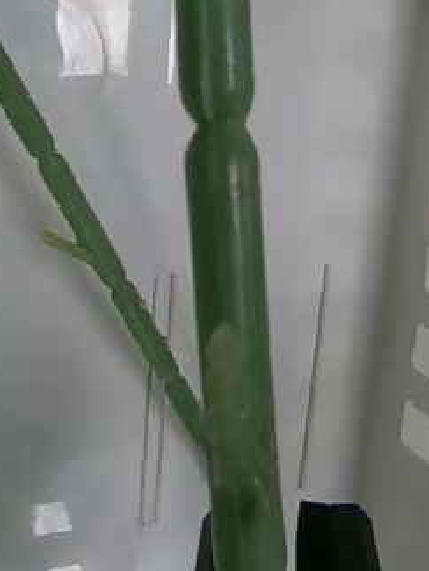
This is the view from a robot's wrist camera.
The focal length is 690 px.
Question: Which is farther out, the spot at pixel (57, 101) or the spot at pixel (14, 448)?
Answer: The spot at pixel (14, 448).

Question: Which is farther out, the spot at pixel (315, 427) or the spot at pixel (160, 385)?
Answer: The spot at pixel (315, 427).

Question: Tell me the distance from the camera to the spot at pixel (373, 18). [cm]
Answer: 17.6 cm.

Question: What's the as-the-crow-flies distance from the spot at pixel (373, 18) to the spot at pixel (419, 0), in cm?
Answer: 1.6 cm.

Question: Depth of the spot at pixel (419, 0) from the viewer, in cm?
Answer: 17.9 cm.

